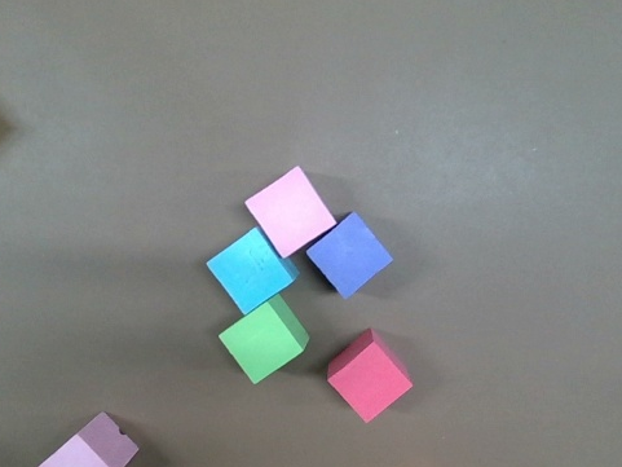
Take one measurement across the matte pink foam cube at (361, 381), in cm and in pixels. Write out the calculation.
Physical size ≈ 6.6 cm
Endpoints: (344, 398), (394, 353)
Apparent size = √((394 - 344)² + (398 - 353)²) = 67 px
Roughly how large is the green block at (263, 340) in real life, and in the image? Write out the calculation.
Physical size ≈ 7.4 cm
Endpoints: (236, 360), (296, 317)
Apparent size = √((296 - 236)² + (360 - 317)²) = 74 px
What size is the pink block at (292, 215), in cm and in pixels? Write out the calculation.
Physical size ≈ 6.0 cm
Endpoints: (272, 184), (309, 240)
Apparent size = √((309 - 272)² + (240 - 184)²) = 67 px
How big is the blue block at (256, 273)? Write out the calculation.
Physical size ≈ 6.1 cm
Endpoints: (234, 243), (273, 296)
Apparent size = √((273 - 234)² + (296 - 243)²) = 66 px
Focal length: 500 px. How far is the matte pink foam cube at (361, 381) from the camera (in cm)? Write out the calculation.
Depth = focal length × physical size / apparent size = 500 × 6.6 / 67 = 49.3 cm
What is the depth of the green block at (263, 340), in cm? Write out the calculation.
Depth = focal length × physical size / apparent size = 500 × 7.4 / 74 = 50.0 cm
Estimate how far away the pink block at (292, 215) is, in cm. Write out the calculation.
Depth = focal length × physical size / apparent size = 500 × 6.0 / 67 = 44.8 cm
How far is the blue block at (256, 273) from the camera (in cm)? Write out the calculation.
Depth = focal length × physical size / apparent size = 500 × 6.1 / 66 = 46.2 cm
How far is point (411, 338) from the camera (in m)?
0.534
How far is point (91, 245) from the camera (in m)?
0.526
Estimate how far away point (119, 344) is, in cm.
54.7
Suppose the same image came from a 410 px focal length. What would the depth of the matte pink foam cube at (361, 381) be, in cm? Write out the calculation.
Depth = focal length × physical size / apparent size = 410 × 6.6 / 67 = 40.4 cm
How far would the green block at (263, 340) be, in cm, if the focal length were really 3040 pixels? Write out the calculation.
Depth = focal length × physical size / apparent size = 3040 × 7.4 / 74 = 304.0 cm
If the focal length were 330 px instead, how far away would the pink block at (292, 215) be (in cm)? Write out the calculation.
Depth = focal length × physical size / apparent size = 330 × 6.0 / 67 = 29.6 cm
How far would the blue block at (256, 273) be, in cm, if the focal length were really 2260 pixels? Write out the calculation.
Depth = focal length × physical size / apparent size = 2260 × 6.1 / 66 = 208.9 cm
